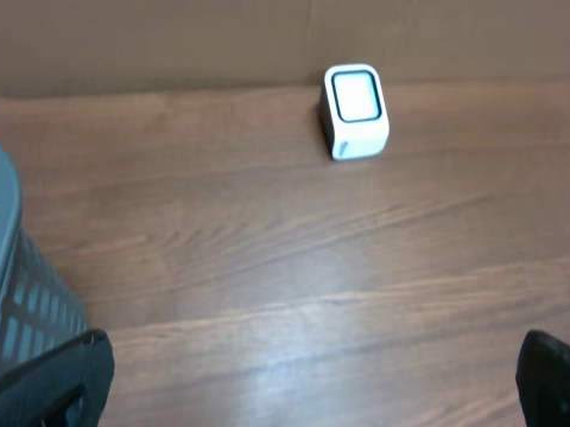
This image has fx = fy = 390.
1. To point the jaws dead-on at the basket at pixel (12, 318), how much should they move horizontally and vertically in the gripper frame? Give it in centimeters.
Go 19.9 centimeters left and 10.4 centimeters down.
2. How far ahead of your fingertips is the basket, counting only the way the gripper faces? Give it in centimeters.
Roughly 13.0 centimeters ahead of the tips.
